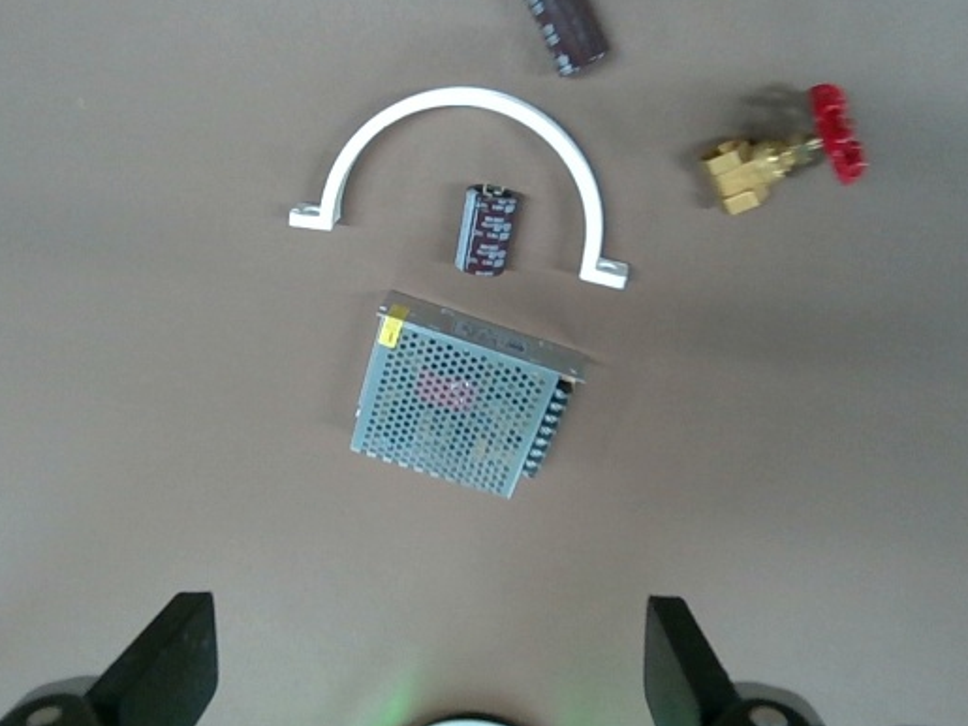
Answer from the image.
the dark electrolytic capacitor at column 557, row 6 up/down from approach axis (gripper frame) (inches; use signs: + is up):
8.6
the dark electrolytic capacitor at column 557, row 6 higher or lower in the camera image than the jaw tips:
higher
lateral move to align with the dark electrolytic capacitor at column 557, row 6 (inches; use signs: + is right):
2.0
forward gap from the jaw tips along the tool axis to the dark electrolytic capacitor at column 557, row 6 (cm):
21.3
